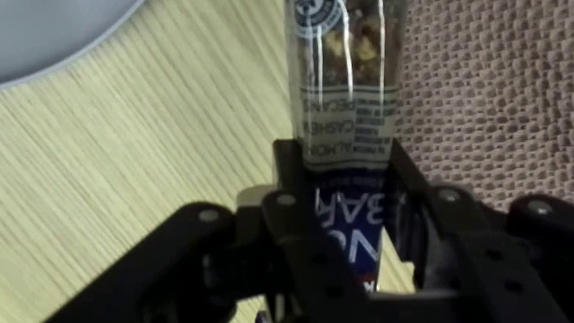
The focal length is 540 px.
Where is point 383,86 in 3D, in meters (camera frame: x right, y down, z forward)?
(0.025, -0.020, 0.144)

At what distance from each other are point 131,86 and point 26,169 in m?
0.073

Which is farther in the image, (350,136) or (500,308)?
(350,136)

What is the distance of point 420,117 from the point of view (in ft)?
0.765

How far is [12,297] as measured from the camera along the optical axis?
0.304m

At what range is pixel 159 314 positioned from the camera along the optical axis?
0.101 m

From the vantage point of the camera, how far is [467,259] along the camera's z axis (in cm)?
10.1

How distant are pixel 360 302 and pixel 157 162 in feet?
0.639

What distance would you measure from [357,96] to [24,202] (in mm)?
205

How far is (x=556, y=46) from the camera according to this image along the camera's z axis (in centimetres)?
20.9

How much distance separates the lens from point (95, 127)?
0.253 meters

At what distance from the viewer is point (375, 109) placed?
0.146m

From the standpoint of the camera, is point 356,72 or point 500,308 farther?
point 356,72

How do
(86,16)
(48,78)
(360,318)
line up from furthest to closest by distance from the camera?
(48,78) → (86,16) → (360,318)

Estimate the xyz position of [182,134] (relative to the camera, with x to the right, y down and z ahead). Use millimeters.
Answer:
(-51, -13, 258)

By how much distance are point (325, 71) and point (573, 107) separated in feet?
0.409

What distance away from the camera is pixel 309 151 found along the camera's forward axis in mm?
151
